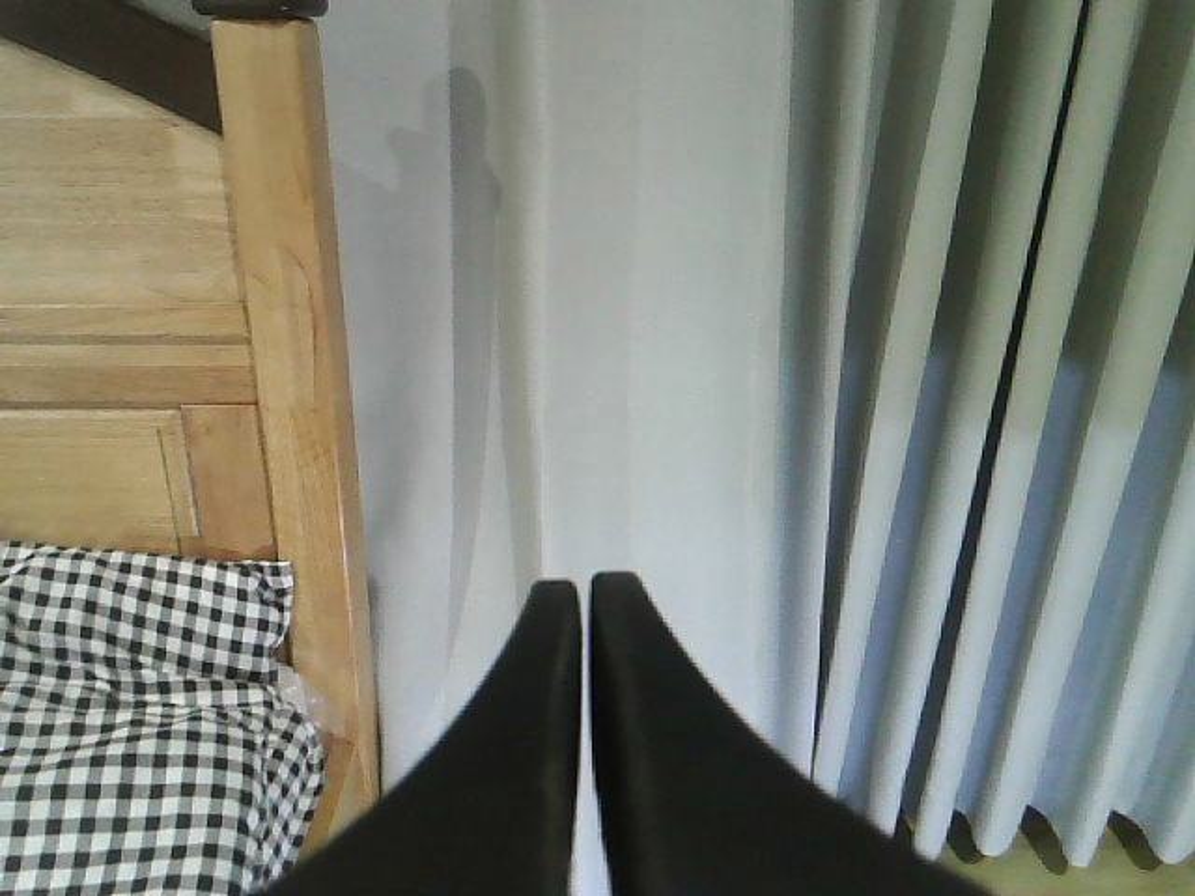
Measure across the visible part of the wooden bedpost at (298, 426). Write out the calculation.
True size ≈ 7.2 cm
Edges: (263, 430), (352, 421)
Apparent size = √((352 - 263)² + (430 - 421)²) = 89 px
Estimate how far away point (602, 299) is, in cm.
83.7
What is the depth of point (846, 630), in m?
1.057
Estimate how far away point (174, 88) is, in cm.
67.2
